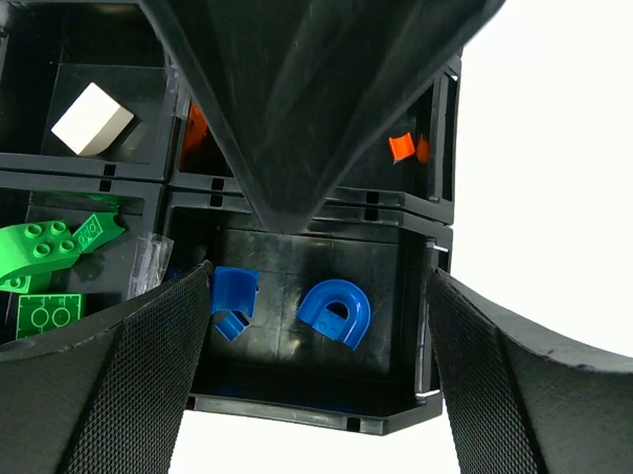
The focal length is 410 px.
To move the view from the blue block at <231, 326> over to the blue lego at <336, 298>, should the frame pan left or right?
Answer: right
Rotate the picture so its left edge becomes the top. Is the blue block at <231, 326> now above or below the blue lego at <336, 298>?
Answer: above
